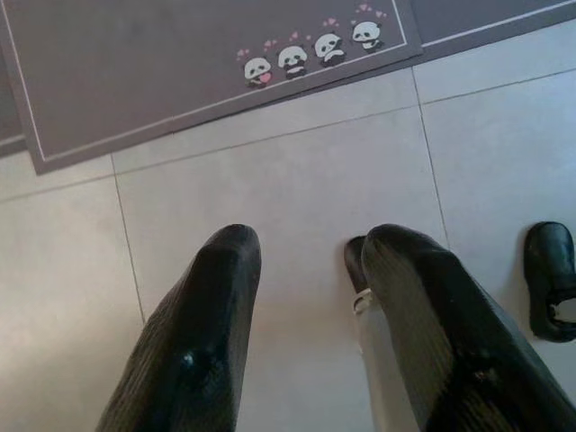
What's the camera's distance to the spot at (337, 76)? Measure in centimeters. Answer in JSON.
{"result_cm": 63.3}
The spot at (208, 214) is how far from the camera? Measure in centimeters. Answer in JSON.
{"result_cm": 68.8}
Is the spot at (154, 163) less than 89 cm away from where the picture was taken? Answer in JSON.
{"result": true}
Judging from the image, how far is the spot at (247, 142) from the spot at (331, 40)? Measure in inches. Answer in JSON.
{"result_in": 9.0}
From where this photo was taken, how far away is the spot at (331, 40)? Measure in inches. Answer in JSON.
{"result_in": 24.7}
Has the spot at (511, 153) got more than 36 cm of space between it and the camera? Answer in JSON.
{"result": true}
